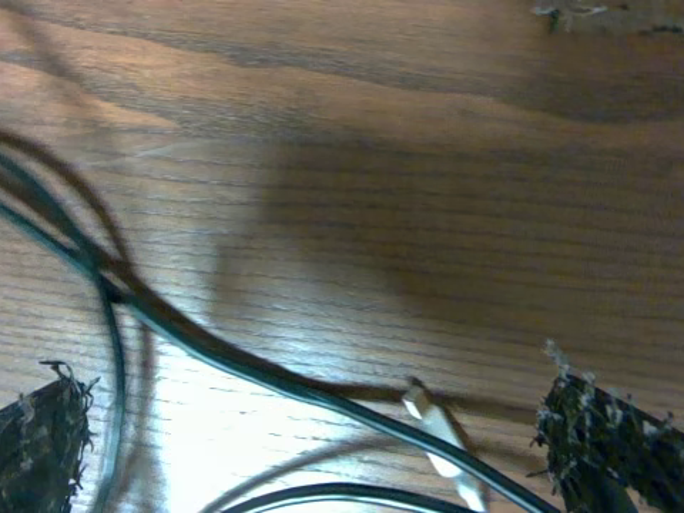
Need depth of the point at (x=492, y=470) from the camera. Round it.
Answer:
0.14 metres
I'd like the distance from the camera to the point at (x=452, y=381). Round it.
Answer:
0.14 metres
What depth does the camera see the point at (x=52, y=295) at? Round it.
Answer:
0.14 metres
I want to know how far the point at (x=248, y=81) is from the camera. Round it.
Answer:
0.13 metres
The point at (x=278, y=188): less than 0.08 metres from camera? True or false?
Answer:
false
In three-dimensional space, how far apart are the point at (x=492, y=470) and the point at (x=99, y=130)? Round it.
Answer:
0.15 metres
